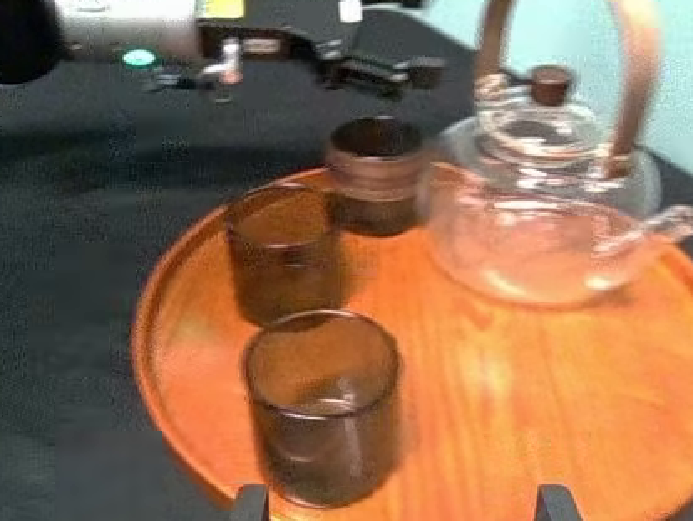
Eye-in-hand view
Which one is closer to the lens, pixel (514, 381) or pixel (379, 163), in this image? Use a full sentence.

Between pixel (514, 381) and pixel (379, 163), the lens is nearest to pixel (514, 381).

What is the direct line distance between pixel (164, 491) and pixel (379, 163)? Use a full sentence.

The distance separating pixel (164, 491) and pixel (379, 163) is roughly 24 cm.

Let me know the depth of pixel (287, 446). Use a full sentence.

Relative to the camera, pixel (287, 446) sits at a depth of 26 cm.

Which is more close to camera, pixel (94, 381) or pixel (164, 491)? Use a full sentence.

Looking at pixel (94, 381) and pixel (164, 491), what sits nearer the lens is pixel (164, 491).

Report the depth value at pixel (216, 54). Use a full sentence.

In camera coordinates, pixel (216, 54) has a depth of 43 cm.

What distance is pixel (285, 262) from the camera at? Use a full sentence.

From the viewpoint of this photo, pixel (285, 262) is 35 cm away.

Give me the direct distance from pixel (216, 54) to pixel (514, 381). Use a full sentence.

Between pixel (216, 54) and pixel (514, 381), the distance is 27 cm.

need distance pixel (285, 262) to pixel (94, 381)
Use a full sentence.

The actual distance between pixel (285, 262) and pixel (94, 381) is close to 12 cm.

